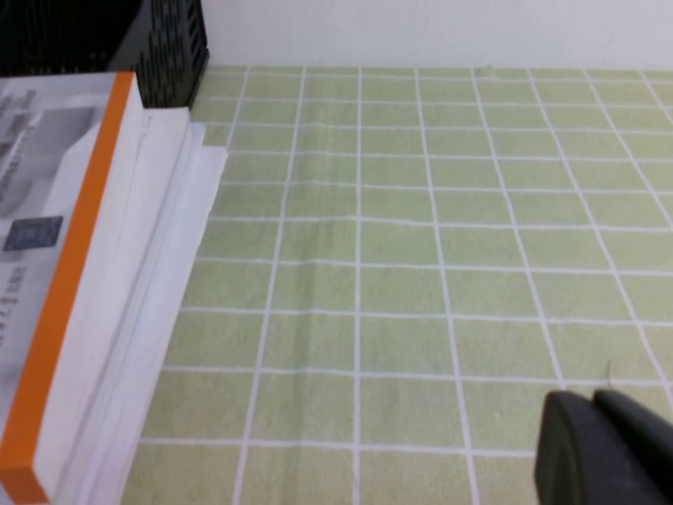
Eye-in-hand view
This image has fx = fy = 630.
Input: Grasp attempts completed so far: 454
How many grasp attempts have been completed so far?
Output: So far, 454 grasp attempts have been completed.
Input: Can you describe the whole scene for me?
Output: A pale green surface with a grid of white lines fills most of the view. On the left is a flat item with an orange edge and a printed top, next to some white layers, with something black behind it. Part of a dark gripper shows in the lower right corner.
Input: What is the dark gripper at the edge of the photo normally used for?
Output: It is normally used for grasping and holding objects.
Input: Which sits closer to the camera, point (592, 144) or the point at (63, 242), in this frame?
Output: The point at (63, 242).
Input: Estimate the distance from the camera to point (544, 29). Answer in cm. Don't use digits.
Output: Forty-nine centimetres.
